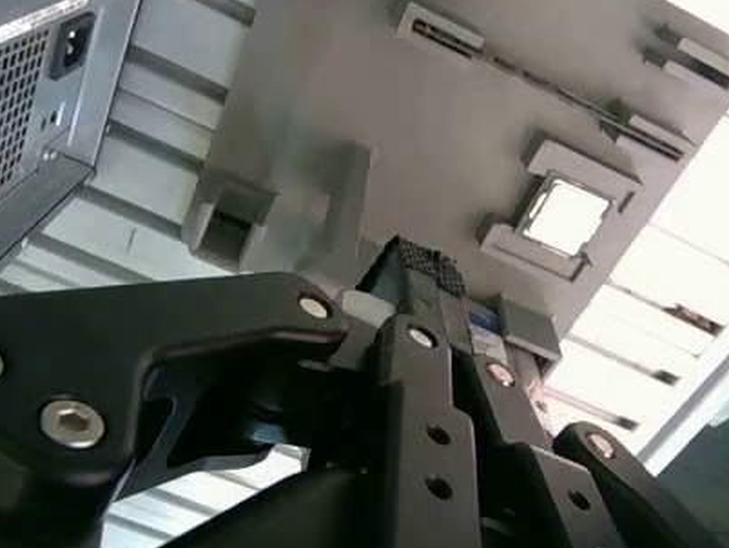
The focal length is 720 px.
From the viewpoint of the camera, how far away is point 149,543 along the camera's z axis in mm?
511

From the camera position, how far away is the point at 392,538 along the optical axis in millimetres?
73

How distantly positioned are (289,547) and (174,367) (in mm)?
29

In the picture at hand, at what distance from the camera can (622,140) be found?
1.075 ft

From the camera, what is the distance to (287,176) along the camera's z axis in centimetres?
36.9

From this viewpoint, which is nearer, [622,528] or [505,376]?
[622,528]

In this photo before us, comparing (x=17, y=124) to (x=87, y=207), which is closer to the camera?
(x=17, y=124)

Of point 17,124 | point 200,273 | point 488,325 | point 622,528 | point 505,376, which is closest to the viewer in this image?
point 622,528

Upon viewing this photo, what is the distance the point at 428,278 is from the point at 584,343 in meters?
0.285

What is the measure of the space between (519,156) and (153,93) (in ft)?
0.598

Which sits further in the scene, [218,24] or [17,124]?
[218,24]

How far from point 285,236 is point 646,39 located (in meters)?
0.197

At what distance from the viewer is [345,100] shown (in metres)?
0.350

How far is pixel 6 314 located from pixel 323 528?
0.044 meters

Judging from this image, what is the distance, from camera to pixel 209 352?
0.317ft

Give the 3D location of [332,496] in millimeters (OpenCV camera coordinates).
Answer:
(-4, 27, 86)

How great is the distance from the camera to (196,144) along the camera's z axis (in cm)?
37.0

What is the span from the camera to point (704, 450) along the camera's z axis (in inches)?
59.40

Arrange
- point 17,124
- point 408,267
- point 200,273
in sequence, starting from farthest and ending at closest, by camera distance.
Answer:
point 200,273 → point 17,124 → point 408,267

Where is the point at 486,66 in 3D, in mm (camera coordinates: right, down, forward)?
(56, -95, 337)

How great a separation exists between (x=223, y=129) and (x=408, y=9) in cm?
11.0

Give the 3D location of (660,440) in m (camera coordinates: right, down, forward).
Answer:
(0.188, 0.105, 0.448)

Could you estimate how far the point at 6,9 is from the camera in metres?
0.204
